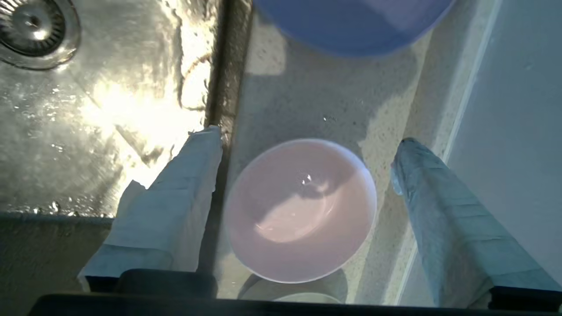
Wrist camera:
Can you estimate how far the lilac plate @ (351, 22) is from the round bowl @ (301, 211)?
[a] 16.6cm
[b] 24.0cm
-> [a] 16.6cm
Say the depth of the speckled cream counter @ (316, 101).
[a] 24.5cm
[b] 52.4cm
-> [a] 24.5cm
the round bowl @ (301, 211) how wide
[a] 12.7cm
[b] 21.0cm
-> [a] 12.7cm
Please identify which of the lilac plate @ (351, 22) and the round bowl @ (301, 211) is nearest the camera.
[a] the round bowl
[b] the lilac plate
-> [b] the lilac plate
